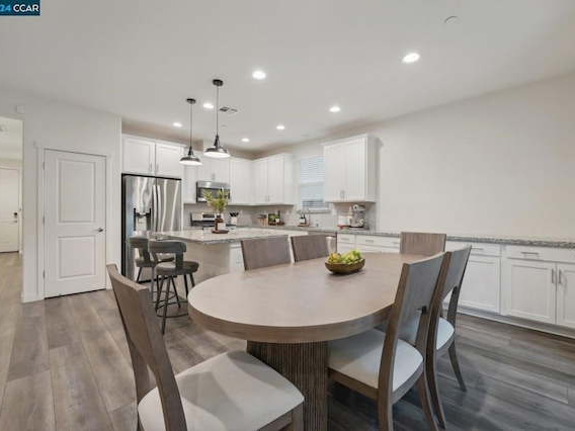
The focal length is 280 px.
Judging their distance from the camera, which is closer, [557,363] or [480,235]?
[557,363]

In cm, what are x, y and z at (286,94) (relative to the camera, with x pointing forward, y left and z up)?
(348, 0, 150)

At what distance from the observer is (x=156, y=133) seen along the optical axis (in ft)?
17.2

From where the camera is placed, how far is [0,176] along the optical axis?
780 centimetres

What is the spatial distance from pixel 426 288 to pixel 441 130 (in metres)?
3.25

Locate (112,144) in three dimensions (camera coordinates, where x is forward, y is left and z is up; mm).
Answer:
(4309, 2573, 1059)

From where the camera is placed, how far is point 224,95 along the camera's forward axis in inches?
138

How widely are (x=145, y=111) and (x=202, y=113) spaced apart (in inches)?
31.5

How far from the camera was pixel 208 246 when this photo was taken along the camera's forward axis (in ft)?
10.8

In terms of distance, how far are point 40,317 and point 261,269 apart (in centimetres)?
292

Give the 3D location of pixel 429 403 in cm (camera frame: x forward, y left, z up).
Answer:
(134, -70, -92)

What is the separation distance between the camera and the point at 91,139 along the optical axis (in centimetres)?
413

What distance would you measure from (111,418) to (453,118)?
4437mm

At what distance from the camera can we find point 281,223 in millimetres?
6118

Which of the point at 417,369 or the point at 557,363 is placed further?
the point at 557,363

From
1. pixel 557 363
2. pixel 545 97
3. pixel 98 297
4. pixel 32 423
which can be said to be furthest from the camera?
pixel 98 297

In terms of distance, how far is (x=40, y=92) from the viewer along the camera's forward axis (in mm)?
3556

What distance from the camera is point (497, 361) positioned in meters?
2.09

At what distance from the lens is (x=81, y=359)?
2256 mm

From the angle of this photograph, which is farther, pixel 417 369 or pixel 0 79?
pixel 0 79

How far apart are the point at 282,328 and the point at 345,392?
118cm

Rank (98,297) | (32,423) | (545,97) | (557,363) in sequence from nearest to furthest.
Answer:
(32,423) < (557,363) < (545,97) < (98,297)

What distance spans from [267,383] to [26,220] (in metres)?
4.18
